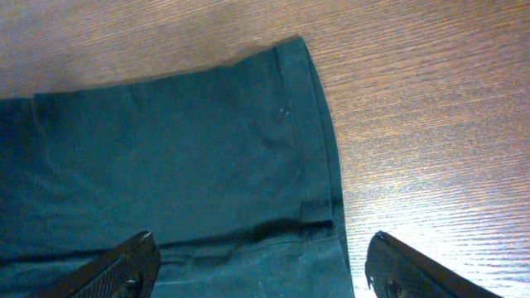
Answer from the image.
The dark fabric at column 186, row 156 appears at a camera distance of 24.5 centimetres.
The arm's lateral step to align the jaws with the dark fabric at column 186, row 156 is 7.0 centimetres left.
